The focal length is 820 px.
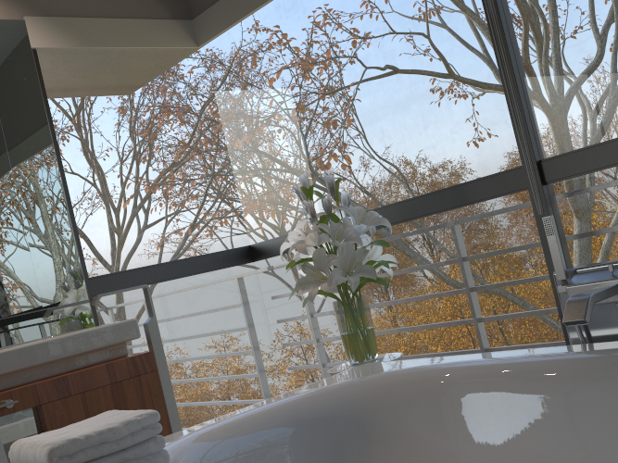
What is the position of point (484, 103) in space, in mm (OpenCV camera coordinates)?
(1084, -794, 5111)

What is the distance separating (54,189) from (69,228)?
0.19 meters

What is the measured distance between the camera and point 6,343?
137 inches

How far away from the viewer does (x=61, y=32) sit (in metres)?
3.92

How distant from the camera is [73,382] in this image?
124 inches

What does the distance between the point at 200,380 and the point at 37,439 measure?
24.2ft

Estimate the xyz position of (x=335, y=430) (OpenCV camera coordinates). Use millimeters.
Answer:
(84, 618, 2548)

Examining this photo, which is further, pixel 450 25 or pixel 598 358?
pixel 450 25

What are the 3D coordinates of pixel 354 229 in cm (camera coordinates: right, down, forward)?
(17, -1, 314)

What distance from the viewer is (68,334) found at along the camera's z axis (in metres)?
3.24

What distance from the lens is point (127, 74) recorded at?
401 inches

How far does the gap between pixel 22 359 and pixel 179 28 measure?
205 centimetres

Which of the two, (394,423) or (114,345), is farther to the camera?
(114,345)

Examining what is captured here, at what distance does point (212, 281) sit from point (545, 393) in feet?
24.7

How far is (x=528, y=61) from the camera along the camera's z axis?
1374 centimetres

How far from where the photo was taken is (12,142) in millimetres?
3660

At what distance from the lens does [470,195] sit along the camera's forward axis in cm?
329

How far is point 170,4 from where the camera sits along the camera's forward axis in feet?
14.3

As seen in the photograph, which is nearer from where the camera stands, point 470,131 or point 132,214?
point 470,131

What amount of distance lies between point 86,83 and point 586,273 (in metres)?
8.35

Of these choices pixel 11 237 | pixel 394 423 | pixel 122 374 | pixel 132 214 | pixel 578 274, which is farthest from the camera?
pixel 132 214

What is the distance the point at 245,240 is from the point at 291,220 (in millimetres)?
620

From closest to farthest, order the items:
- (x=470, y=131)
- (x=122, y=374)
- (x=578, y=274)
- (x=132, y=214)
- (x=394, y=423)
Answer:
(x=578, y=274) < (x=394, y=423) < (x=122, y=374) < (x=470, y=131) < (x=132, y=214)
